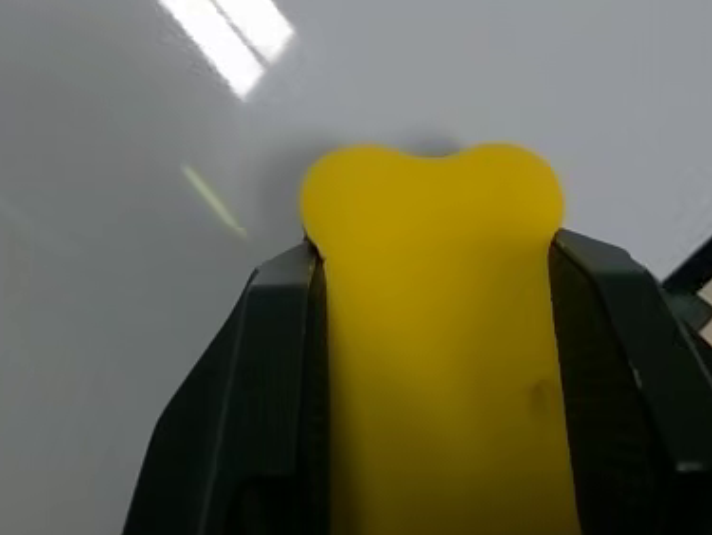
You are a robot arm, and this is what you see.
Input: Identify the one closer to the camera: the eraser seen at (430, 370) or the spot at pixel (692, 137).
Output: the eraser seen at (430, 370)
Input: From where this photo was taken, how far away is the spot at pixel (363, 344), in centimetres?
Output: ~8.9 cm
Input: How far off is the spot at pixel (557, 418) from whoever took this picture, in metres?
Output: ~0.087 m
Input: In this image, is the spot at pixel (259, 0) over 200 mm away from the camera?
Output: no
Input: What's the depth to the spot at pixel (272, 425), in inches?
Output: ~2.6 in
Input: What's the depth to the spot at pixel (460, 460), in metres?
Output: ~0.085 m
